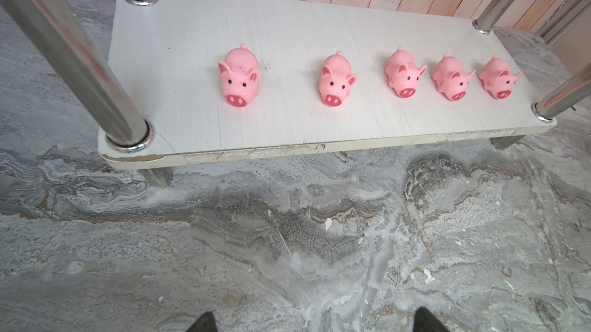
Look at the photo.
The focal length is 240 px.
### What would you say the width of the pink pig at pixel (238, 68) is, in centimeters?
I'd say 3.1 cm.

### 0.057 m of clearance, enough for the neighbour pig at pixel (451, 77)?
yes

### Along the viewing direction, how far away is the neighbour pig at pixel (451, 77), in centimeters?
Close to 26.3 cm.

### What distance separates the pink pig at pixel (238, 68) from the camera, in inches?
Roughly 7.7 in from the viewpoint.

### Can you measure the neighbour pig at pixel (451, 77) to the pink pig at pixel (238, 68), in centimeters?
Around 22.0 cm, point to point.

